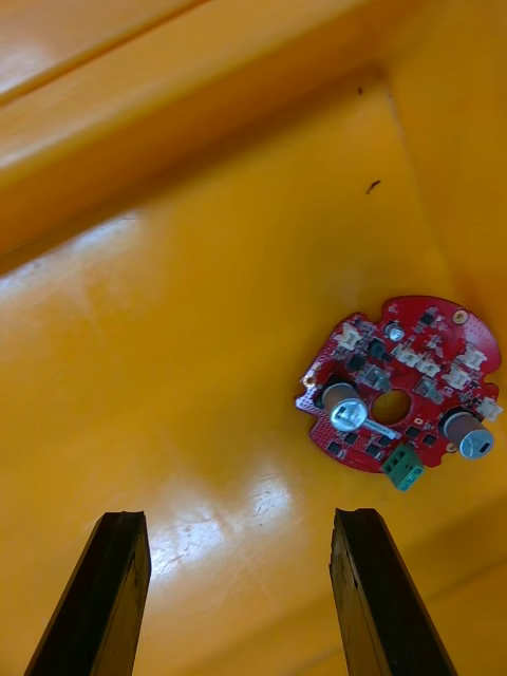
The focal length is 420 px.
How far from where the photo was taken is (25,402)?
17.3cm

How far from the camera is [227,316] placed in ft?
0.580

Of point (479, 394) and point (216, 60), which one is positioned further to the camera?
point (479, 394)

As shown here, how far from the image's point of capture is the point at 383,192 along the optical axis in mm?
173

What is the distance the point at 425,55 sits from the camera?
142mm

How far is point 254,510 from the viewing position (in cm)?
20.2

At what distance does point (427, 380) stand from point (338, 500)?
0.076m

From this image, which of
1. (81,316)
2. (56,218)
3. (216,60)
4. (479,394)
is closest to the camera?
(216,60)

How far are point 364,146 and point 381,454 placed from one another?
5.49 inches

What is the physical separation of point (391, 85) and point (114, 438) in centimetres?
18.6

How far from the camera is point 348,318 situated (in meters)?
0.173

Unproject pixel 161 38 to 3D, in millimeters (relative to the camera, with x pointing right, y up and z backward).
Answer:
(-19, 66, -93)

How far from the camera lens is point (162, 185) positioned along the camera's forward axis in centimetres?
16.0

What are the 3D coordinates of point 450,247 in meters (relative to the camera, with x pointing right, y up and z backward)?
(0.090, 0.035, -0.180)

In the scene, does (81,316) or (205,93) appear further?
(81,316)

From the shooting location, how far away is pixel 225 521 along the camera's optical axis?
201 mm

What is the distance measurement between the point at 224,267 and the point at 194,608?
17.5 cm

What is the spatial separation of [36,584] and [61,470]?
6.2cm

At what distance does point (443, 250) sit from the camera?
0.598 ft

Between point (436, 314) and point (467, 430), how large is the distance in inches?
2.10

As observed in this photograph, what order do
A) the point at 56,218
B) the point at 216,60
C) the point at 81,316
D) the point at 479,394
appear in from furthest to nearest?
the point at 479,394
the point at 81,316
the point at 56,218
the point at 216,60

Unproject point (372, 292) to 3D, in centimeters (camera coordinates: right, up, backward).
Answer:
(5.7, 1.6, -18.3)
